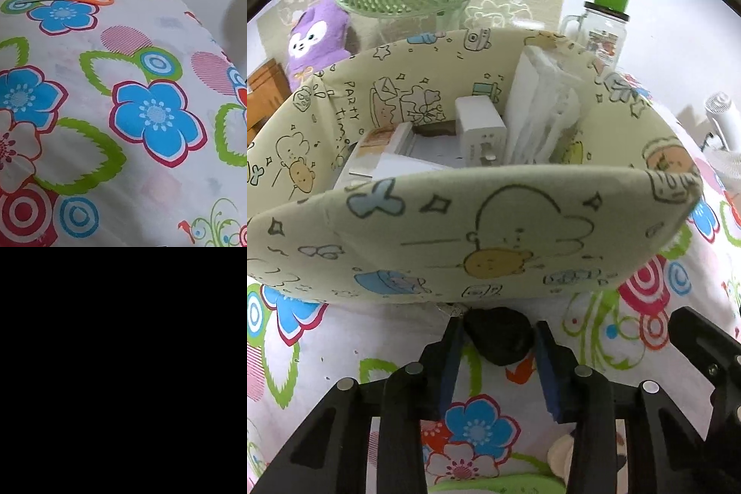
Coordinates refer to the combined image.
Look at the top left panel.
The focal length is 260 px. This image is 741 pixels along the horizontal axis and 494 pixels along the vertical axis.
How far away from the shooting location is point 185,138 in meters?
0.202

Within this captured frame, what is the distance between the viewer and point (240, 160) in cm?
20.1

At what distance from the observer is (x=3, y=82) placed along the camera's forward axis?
20.9 cm

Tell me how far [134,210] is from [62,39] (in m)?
0.185

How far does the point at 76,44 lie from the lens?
9.83 inches

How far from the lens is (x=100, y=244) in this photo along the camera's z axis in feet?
0.474

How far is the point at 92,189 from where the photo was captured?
16.5cm

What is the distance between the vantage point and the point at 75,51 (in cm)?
24.3

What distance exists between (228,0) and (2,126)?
66.9cm

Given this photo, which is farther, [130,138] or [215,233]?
[130,138]

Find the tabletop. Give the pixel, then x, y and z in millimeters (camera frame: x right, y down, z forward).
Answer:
(123,188), at (1, 43, 169)

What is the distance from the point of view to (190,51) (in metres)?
0.274

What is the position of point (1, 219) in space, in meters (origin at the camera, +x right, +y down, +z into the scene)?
(-0.077, 0.061, 0.142)

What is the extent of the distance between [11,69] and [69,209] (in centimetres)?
14.3

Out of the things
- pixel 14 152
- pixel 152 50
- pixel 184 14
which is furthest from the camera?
pixel 184 14

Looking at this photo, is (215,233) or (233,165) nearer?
(215,233)

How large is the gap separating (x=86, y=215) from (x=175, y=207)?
62 mm

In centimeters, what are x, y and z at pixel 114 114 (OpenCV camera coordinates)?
(-0.7, -0.7, 20.4)
